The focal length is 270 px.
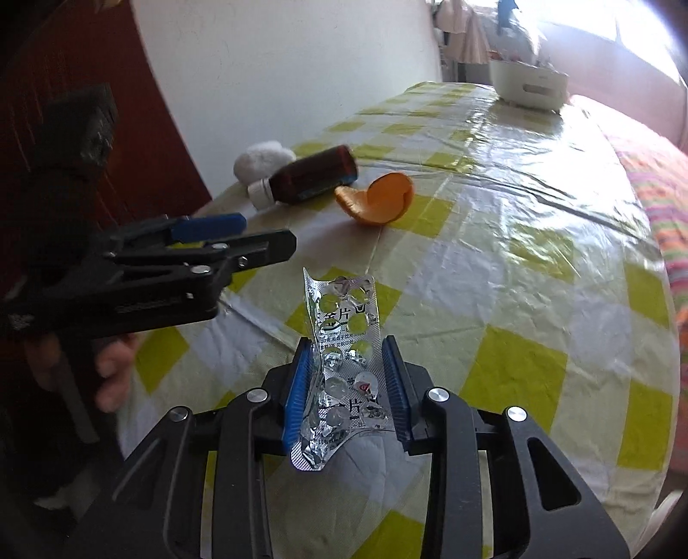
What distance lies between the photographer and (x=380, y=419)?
0.335 feet

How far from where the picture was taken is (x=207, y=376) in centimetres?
14.8

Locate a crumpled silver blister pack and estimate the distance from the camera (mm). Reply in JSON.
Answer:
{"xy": [344, 366], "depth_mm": 114}

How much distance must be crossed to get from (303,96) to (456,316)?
70.5cm

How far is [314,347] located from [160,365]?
0.14 meters

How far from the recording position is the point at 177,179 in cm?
31.3

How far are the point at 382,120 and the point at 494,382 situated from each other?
46.7cm

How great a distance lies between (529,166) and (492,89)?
2.013 ft

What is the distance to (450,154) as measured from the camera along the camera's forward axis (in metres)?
0.28

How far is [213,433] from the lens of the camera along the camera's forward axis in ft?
0.20

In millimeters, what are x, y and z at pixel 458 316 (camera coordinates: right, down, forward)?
(64, 20, 142)

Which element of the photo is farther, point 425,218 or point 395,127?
point 395,127

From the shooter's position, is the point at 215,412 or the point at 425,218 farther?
the point at 425,218

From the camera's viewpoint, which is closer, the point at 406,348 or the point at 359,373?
the point at 359,373

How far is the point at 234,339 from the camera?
16.5cm

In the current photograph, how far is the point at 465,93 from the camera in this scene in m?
0.53

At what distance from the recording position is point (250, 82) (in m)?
0.45

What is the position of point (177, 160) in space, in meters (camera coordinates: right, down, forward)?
(-0.246, -0.178, 0.299)
